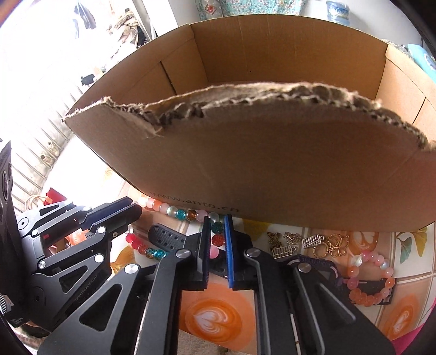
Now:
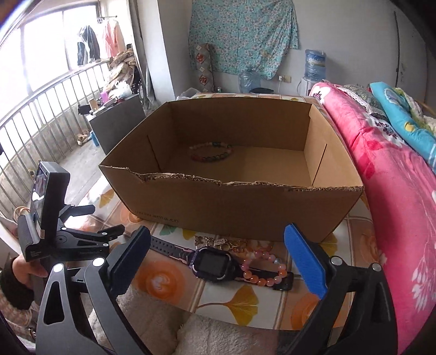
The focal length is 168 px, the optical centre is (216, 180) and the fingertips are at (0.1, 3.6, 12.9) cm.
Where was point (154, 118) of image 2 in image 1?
[169, 39]
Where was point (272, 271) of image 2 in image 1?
[376, 279]
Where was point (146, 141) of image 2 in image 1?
[161, 71]
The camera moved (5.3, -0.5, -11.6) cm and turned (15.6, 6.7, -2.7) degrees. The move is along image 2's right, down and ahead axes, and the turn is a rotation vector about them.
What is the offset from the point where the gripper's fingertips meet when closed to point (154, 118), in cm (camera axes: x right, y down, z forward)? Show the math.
In image 1: (169, 39)
Lens distortion: too large to triangulate
Estimated depth ≈ 28.2 cm
Right of the camera ≈ -11.5 cm
Down from the camera ≈ -11.5 cm
From the fingertips = (right, down, depth) - fingertips = (-11.5, -11.5, 28.2) - (0.1, 3.6, 12.9) = (-11.6, -15.1, 15.3) cm
Between the fingers? no
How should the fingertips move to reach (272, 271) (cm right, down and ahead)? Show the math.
In image 1: (376, 279)
Lens distortion: too large to triangulate
Estimated depth ≈ 17.3 cm
Right of the camera ≈ 6.8 cm
Down from the camera ≈ 11.0 cm
From the fingertips = (right, down, depth) - fingertips = (6.8, 11.0, 17.3) - (0.1, 3.6, 12.9) = (6.7, 7.4, 4.4) cm
Between the fingers? no
